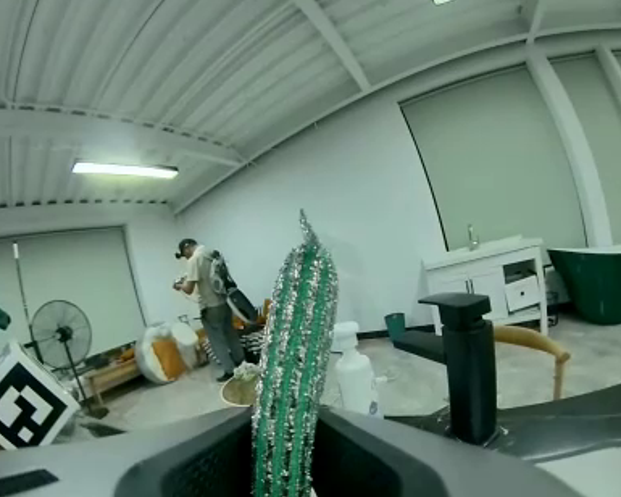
[INFO] distance camera to the spot at pixel x=365, y=360 (meters): 0.3
[INFO] the spot at pixel x=154, y=199 depth (meters): 3.9
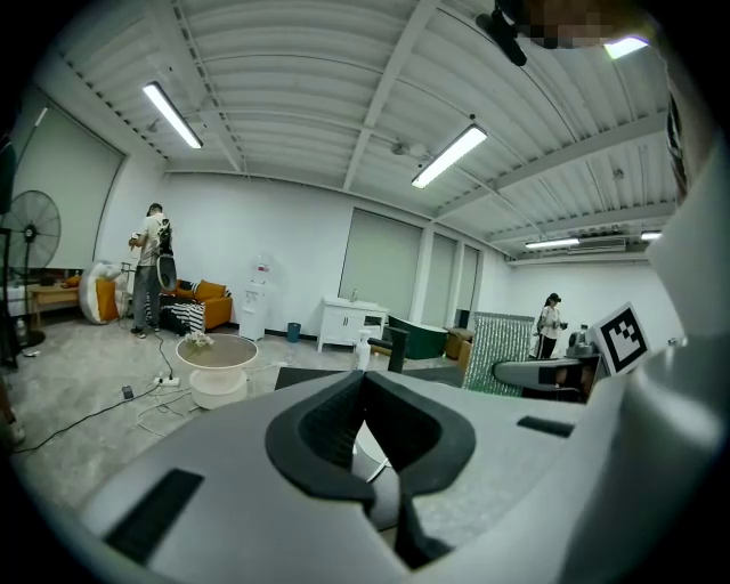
[INFO] distance camera to the spot at pixel x=465, y=272 (meters): 3.9
[INFO] the spot at pixel x=489, y=152 depth (meters): 1.4
